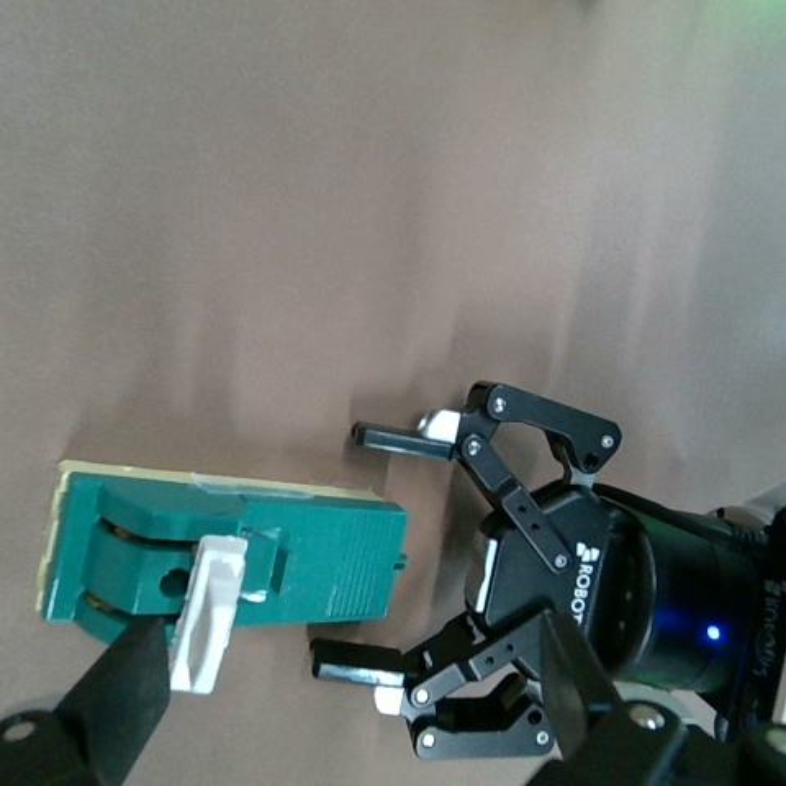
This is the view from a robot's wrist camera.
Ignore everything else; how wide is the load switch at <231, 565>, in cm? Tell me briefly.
The load switch at <231, 565> is roughly 1.4 centimetres across.
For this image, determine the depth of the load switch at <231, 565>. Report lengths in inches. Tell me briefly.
The load switch at <231, 565> appears at a camera distance of 6.8 inches.
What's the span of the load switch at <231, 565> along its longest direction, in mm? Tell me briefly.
The estimated length of the load switch at <231, 565> is 43 millimetres.
